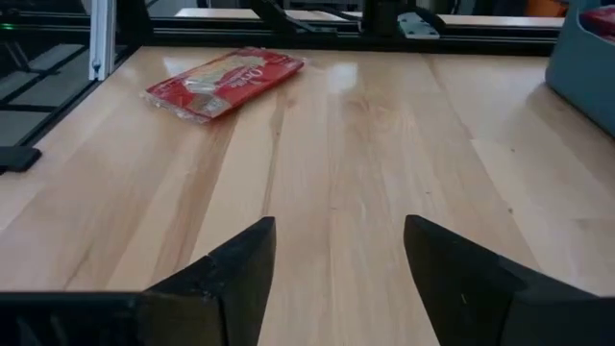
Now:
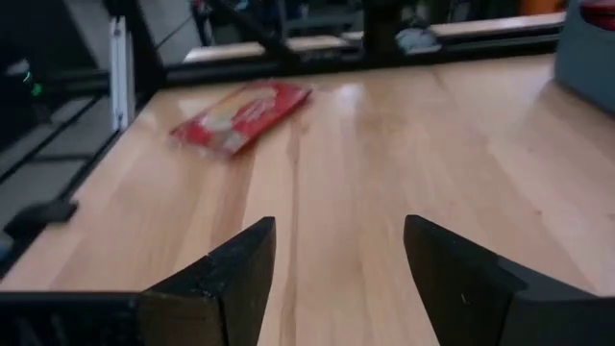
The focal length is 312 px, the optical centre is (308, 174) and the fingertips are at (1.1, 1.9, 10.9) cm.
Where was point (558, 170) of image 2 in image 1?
[536, 172]
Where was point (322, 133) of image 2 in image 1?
[308, 108]
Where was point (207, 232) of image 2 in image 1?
[175, 195]
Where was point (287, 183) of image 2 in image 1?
[266, 155]
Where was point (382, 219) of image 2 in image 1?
[357, 202]
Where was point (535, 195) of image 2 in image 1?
[509, 193]
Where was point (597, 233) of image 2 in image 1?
[562, 235]
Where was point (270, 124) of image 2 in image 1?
[255, 93]
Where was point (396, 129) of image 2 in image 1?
[384, 113]
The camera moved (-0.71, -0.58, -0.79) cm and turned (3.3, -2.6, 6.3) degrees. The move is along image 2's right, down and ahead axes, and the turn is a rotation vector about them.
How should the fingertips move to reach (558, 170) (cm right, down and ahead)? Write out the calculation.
Match in image 1: (536, 172)
Lens distortion: small
Corrected for the turn = (536, 172) rotated by (-3.3, 2.6, -6.3) degrees = (558, 164)
Parallax in y = 164 − 170 = -6 px, too small to triangulate
Depth ≈ 26.7 cm
Right of the camera ≈ 21.7 cm
Down from the camera ≈ -0.3 cm
From the fingertips = (right, down, depth) − fingertips = (21.7, -0.3, 26.7) − (1.1, 1.9, 10.9) = (20.6, -2.2, 15.8) cm
If I closed now, would that point be between the fingertips? no
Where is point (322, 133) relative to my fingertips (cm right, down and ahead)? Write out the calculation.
Match in image 1: (308, 108)
Lens distortion: small
Corrected for the turn = (308, 108) rotated by (-3.3, 2.6, -6.3) degrees = (316, 126)
Parallax in y = 126 − 133 = -7 px, too small to triangulate
Depth ≈ 34.7 cm
Right of the camera = (x − centre x) × depth ÷ focal length = (322 − 308) × 34.7 ÷ 312 = 1.6 cm
Down from the camera = (y − centre y) × depth ÷ focal length = (133 − 174) × 34.7 ÷ 312 = -4.6 cm
From the fingertips = (right, down, depth) − fingertips = (1.6, -4.6, 34.7) − (1.1, 1.9, 10.9) = (0.5, -6.5, 23.8) cm
If I closed now, would that point be between the fingertips? no
